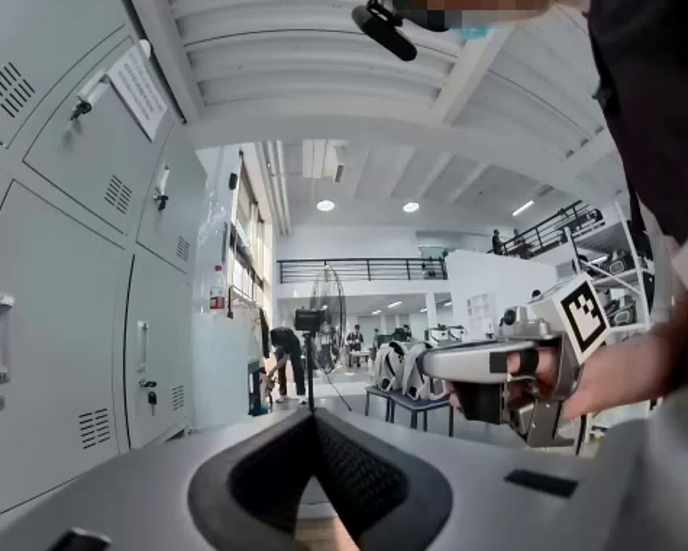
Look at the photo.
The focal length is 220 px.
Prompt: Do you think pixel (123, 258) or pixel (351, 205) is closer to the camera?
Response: That's pixel (123, 258).

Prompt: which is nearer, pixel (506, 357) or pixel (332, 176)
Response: Pixel (506, 357) is the nearer one.

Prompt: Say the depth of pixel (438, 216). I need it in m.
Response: Approximately 6.16 m.

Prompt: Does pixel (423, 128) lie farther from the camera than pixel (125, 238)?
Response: Yep.

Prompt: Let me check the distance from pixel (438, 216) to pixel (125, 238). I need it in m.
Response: roughly 6.81 m

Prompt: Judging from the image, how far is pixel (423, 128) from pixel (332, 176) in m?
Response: Straight line: 3.45 m.

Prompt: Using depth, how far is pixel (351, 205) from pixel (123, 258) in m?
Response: About 5.74 m.

